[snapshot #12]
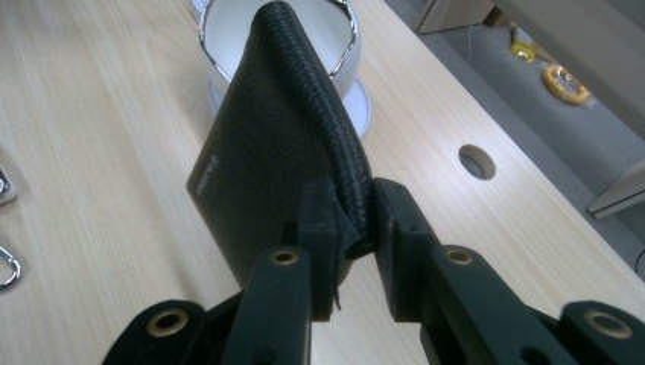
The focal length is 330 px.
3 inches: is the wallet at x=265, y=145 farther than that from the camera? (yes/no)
yes
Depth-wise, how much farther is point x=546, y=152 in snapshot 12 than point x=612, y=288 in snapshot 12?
45.9 inches
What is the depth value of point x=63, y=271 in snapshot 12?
8.3 inches
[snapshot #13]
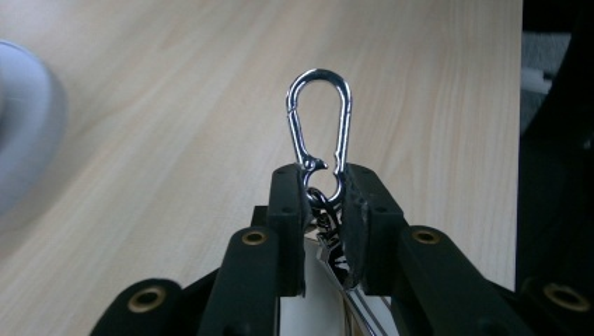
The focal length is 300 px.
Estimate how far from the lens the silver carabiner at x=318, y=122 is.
7.5 inches
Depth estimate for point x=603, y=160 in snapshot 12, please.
63.7 inches
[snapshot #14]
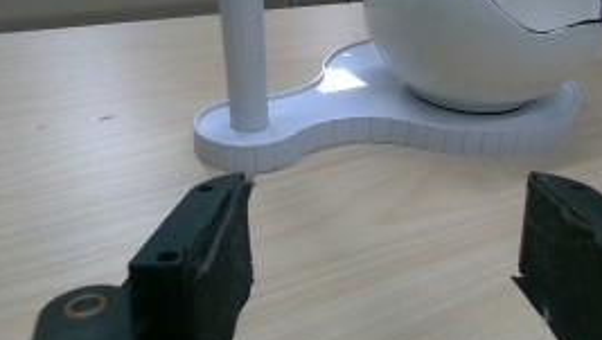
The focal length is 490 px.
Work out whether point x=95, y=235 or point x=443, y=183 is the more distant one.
point x=443, y=183
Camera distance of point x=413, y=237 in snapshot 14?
7.8 inches
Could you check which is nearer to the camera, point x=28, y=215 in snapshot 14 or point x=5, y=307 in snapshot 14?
point x=5, y=307 in snapshot 14
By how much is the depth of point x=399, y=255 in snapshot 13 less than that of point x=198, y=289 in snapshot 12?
6.1 inches
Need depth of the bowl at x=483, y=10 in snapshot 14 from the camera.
8.4 inches
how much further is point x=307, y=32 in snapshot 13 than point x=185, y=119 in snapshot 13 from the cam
1.5 inches
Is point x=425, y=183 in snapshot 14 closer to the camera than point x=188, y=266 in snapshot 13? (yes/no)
no
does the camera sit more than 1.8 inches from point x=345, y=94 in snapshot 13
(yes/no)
yes
